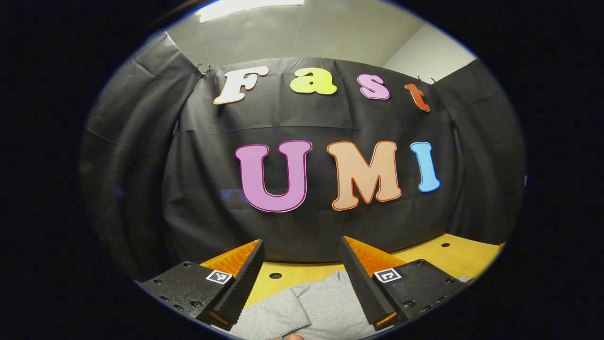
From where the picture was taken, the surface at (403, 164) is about 591 mm away.
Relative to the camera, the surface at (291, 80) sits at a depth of 667 mm.
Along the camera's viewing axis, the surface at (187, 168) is 551 mm out.
